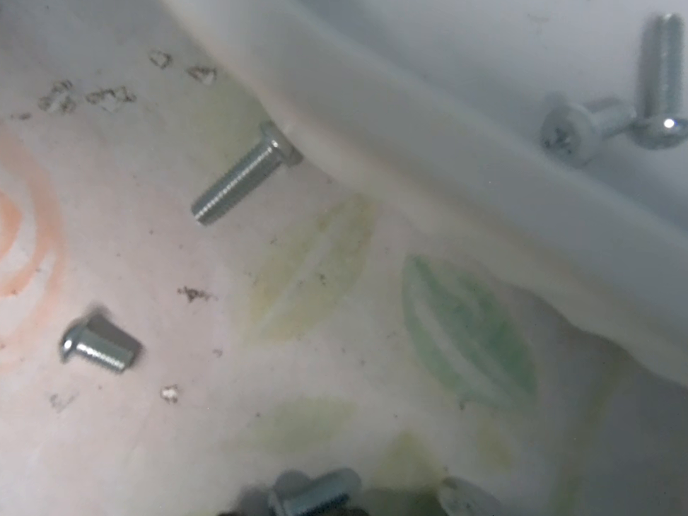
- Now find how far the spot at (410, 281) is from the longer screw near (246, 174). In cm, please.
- around 4.0 cm
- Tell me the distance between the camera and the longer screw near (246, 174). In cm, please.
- around 9.8 cm
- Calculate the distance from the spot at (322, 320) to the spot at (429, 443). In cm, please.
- around 3.2 cm
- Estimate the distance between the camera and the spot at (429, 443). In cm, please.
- around 10.2 cm
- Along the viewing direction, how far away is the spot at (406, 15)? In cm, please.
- around 10.4 cm
